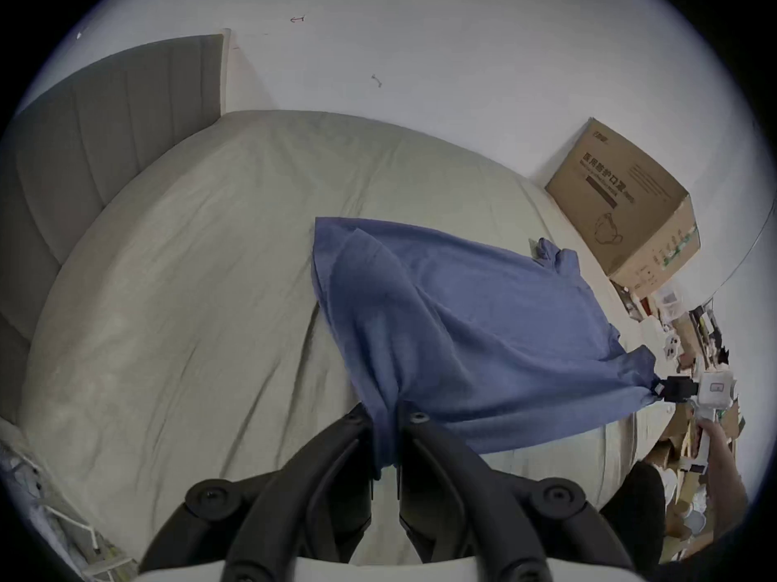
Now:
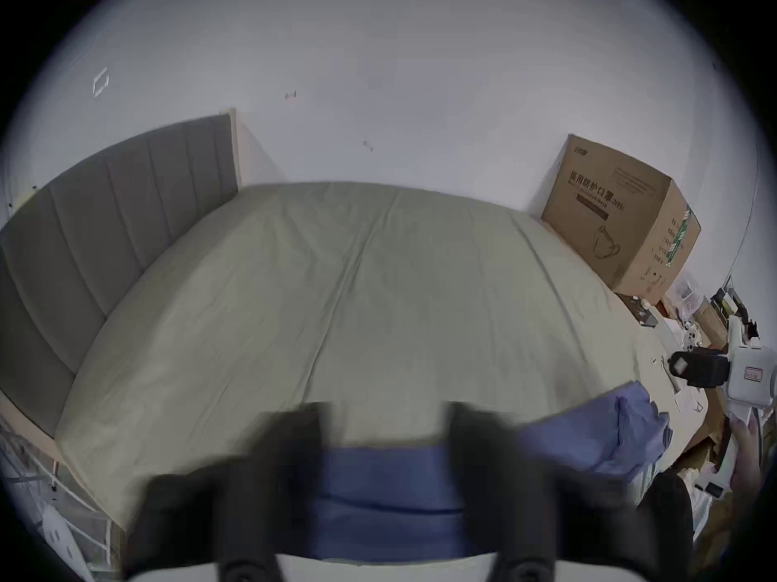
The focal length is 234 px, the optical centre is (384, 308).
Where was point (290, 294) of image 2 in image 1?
[278, 228]
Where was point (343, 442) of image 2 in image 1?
hidden
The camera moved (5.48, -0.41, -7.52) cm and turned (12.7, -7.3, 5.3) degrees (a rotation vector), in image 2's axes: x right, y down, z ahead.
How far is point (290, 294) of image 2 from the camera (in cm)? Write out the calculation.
Match in image 1: (278, 228)
Lens distortion: too large to triangulate
Depth by eye ≈ 40.7 cm
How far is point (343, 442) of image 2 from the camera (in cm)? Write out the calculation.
Match in image 1: hidden, so can't triangulate
Depth by eye ≈ 23.7 cm
